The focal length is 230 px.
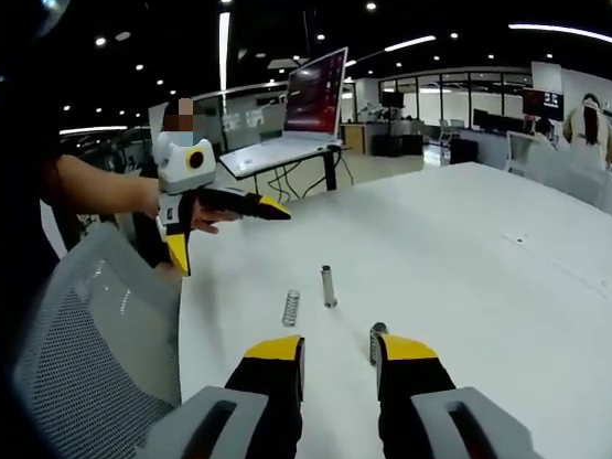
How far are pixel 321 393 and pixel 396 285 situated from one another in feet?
0.579

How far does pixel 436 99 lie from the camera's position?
4.656 metres

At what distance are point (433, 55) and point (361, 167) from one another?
364.0 cm

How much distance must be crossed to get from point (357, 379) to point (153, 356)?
9.54 inches

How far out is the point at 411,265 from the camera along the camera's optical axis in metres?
0.325

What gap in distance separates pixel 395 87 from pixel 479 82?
2.285 meters

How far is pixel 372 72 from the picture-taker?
5094 mm

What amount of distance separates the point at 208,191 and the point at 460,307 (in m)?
0.356

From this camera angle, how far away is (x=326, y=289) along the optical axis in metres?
0.269

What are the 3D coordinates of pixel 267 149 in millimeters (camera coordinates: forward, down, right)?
(607, -216, -108)

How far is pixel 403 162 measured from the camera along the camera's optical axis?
4299mm

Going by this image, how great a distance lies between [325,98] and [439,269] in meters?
0.465

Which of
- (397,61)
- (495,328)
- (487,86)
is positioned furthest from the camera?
(397,61)

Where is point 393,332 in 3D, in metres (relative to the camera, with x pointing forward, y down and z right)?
(0.226, 0.113, 0.093)

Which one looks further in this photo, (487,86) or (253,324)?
(487,86)

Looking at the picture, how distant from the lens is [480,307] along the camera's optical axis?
8.65 inches

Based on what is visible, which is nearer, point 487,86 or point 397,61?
point 487,86

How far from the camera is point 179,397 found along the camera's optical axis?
0.195 metres

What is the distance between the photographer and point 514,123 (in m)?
3.132

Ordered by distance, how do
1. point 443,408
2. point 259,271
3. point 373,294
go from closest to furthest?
point 443,408, point 373,294, point 259,271

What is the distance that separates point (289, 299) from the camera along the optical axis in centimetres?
29.2

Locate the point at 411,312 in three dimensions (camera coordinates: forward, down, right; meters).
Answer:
(0.245, 0.099, 0.124)

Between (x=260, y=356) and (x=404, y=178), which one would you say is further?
(x=404, y=178)
